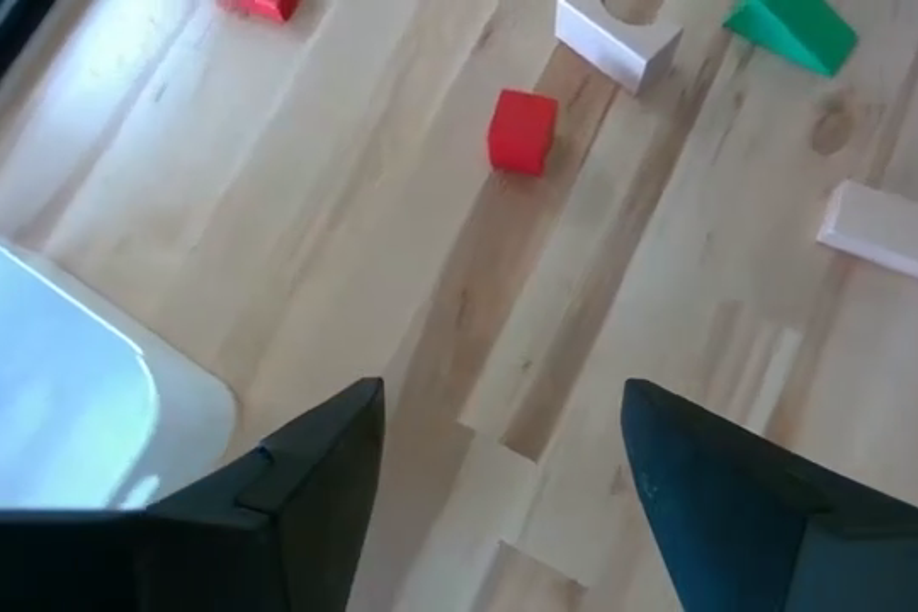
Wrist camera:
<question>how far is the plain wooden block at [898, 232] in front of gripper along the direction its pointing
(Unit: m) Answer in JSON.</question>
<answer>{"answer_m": 0.157}</answer>
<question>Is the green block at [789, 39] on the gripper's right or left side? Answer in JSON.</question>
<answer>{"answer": "right"}</answer>
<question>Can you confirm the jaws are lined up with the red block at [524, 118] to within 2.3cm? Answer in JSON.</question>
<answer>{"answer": false}</answer>
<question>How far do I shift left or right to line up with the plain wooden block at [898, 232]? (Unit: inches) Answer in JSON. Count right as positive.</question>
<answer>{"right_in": 7.6}</answer>
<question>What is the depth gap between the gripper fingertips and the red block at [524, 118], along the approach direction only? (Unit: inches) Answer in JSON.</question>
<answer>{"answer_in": 7.6}</answer>
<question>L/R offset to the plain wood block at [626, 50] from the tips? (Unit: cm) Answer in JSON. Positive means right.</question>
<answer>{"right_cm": 7.2}</answer>
